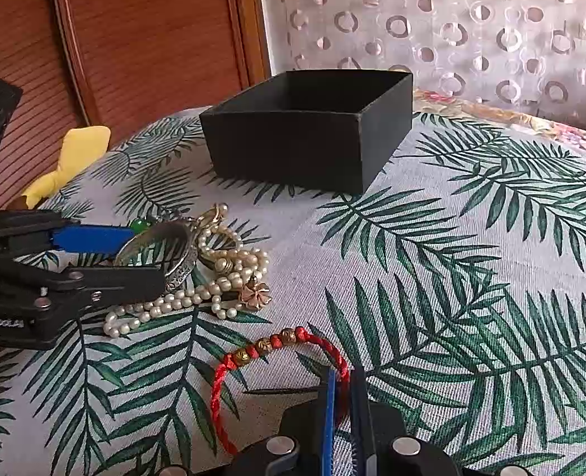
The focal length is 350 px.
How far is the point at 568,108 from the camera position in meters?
1.414

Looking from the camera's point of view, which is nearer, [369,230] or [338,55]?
[369,230]

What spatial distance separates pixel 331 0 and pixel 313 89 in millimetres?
2016

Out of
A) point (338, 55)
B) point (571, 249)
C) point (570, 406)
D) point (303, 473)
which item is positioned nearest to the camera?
point (303, 473)

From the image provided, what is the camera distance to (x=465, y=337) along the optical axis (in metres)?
0.127

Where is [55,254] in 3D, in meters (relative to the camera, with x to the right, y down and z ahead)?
(-0.211, 0.004, 0.253)

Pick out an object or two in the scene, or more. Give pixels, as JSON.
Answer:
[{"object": "red cord bracelet", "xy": [276, 357]}]

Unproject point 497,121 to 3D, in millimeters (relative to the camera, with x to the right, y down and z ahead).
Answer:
(703, -450, 1032)

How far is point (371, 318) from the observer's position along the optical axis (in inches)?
5.71

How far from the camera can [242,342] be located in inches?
5.83

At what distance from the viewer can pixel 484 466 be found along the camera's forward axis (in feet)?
0.277

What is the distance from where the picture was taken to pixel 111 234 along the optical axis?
20.5 cm

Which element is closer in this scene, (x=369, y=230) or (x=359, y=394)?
(x=359, y=394)

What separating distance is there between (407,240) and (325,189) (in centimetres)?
7.5

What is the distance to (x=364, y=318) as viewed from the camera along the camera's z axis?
0.146m

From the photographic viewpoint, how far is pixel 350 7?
1.766 m

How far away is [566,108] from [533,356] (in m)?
2.117

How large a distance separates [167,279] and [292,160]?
11.2 cm
